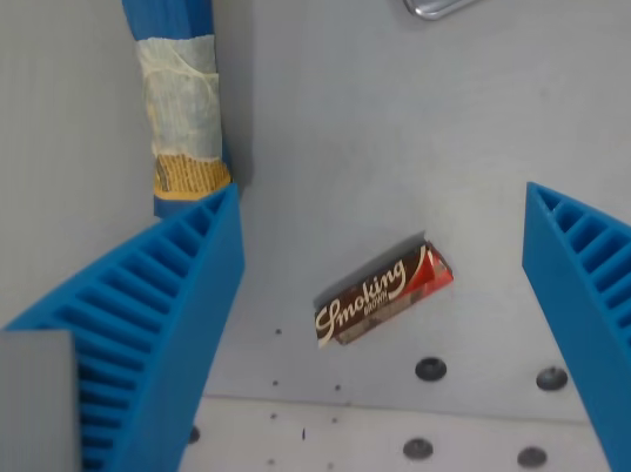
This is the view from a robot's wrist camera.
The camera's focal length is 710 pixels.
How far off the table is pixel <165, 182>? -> 2.2 centimeters.
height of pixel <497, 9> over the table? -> 0.0 centimeters.
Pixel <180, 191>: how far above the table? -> 2.5 centimeters.
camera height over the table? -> 32.6 centimeters.
